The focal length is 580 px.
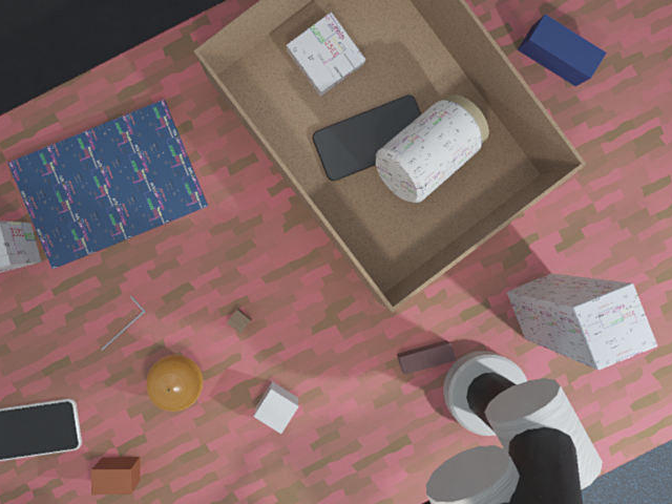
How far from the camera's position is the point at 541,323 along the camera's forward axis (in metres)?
0.765

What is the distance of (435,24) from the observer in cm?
81.1

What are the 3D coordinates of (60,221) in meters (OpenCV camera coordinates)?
(-0.387, -0.044, 0.786)

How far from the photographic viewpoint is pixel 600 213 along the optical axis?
2.808ft

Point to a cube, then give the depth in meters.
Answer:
(276, 407), 0.781 meters

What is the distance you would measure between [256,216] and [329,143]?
0.146 metres

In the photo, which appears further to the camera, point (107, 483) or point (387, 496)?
point (387, 496)

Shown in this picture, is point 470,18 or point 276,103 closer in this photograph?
point 470,18

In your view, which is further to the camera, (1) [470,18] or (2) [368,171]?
(2) [368,171]

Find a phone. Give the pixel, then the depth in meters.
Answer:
(362, 137), 0.816 meters

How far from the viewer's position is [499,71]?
74.8 centimetres

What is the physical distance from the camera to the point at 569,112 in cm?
85.0

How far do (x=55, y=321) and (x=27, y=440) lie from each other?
0.563ft

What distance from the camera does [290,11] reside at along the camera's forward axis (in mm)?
785

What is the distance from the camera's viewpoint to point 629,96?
0.856m

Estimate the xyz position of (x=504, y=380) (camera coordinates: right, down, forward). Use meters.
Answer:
(0.218, 0.167, 0.765)

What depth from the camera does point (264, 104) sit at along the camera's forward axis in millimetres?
813

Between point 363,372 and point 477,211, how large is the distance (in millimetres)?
282

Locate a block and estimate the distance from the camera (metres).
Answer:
[562,50], 0.803 metres

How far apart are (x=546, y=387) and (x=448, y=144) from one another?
1.018 feet
